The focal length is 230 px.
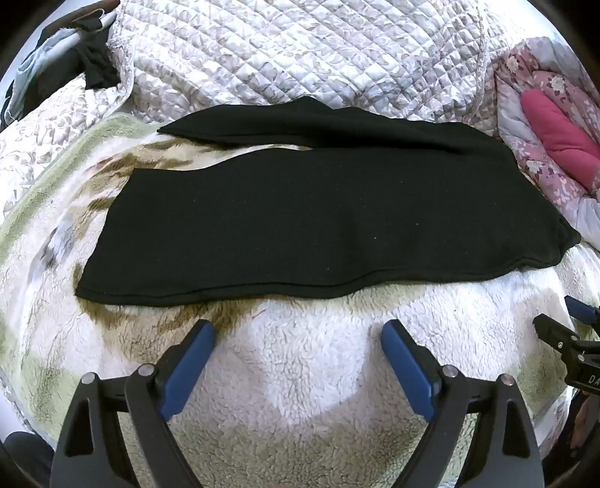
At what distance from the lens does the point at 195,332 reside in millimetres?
94

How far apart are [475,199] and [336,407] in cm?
21.9

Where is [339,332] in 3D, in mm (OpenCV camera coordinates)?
(22, 38, 112)

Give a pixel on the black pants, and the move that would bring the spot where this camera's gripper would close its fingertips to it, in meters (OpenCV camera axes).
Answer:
(319, 218), offset (0.016, -0.062, 0.025)

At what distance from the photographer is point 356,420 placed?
83mm

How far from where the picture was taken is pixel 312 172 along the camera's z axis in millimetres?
198

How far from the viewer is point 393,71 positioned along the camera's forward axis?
0.297 metres

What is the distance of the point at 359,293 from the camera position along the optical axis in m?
0.125

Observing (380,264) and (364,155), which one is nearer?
(380,264)

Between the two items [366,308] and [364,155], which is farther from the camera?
[364,155]

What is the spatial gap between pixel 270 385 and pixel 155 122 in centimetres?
52.1

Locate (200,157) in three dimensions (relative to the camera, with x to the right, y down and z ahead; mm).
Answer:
(-116, -123, 245)

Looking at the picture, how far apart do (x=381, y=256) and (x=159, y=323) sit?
140 mm

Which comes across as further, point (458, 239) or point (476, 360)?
point (458, 239)

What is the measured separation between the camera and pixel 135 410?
0.045 m

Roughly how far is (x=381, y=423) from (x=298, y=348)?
56 mm

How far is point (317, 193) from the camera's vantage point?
0.175m

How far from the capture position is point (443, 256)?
0.432 feet
